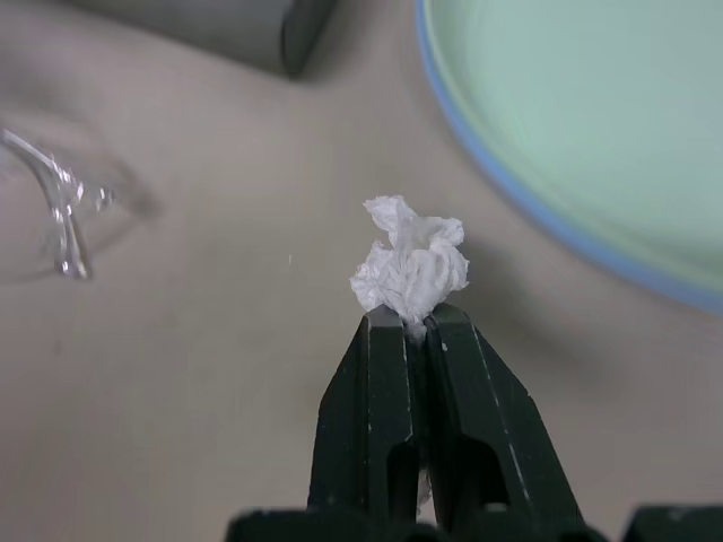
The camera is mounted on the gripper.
point 171,52 depth value: 0.163 m
measured depth of point 569,304: 0.125 m
depth at point 558,334: 0.122 m
point 569,304 to point 259,366 dist: 0.090 m
